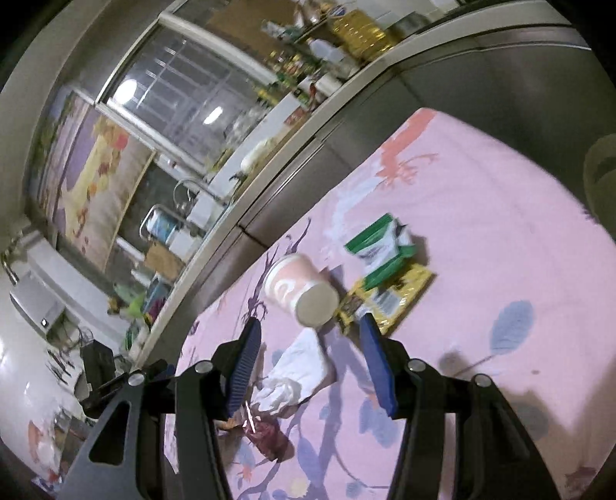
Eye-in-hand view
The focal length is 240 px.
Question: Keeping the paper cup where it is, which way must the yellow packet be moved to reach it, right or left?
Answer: Left.

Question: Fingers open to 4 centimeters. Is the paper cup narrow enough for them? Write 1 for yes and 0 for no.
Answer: 0

